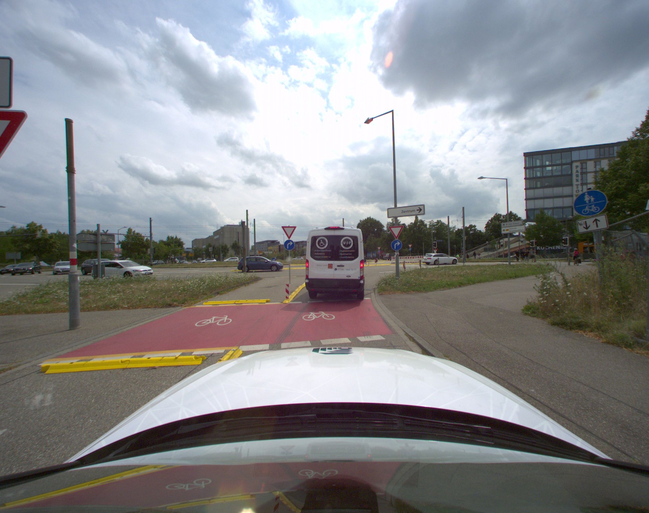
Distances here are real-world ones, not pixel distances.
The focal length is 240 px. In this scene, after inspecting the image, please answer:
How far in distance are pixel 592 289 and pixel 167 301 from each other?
10932mm

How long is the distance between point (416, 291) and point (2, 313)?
13607mm

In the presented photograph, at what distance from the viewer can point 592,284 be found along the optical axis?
491 centimetres

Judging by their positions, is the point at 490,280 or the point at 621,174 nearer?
the point at 490,280

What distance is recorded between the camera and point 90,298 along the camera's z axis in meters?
8.98

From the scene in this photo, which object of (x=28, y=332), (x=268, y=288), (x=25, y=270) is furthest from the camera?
(x=25, y=270)

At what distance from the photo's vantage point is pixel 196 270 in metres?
27.0

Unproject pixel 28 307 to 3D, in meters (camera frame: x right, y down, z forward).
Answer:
(-9.49, 1.62, 7.68)

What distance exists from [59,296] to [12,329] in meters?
4.44

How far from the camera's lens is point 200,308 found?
23.5 ft

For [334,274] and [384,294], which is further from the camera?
[384,294]

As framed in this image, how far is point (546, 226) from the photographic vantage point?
53.7 meters

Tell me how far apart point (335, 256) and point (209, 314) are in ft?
13.0

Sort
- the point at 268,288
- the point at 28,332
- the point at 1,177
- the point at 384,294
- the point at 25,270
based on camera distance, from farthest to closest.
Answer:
the point at 25,270, the point at 268,288, the point at 384,294, the point at 28,332, the point at 1,177

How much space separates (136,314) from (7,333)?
2.16 m

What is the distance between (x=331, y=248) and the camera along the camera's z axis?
25.9 ft

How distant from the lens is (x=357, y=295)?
851 centimetres

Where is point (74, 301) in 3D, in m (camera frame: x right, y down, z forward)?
(-8.08, 1.45, 7.71)

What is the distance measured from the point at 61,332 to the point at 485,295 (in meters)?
11.6

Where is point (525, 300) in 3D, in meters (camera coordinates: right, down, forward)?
(4.80, 1.10, 5.92)

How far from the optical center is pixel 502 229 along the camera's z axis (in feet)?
88.2

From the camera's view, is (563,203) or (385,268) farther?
(563,203)

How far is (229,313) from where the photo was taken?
6532 mm
